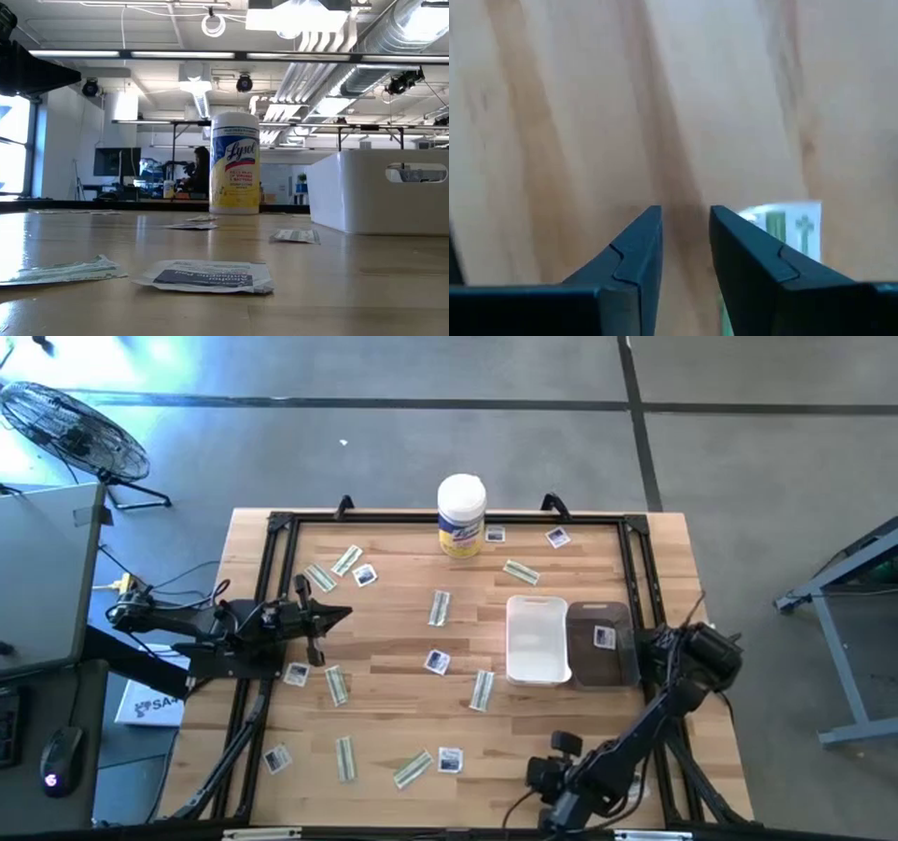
**Question:** In the end effector's frame, what displacement reaches the green-and-white strip packet at pixel (792, 226), in centimetres? A rough figure will do. Don't use digits.
**Answer:** Four centimetres to the right, zero centimetres down and zero centimetres forward.

